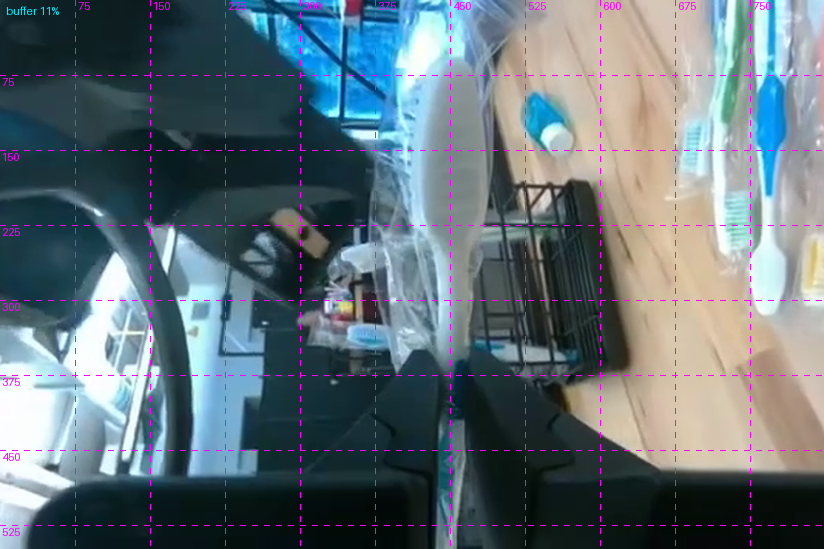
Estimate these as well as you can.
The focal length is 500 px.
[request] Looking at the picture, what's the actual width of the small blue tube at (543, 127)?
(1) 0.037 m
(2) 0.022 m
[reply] (1) 0.037 m
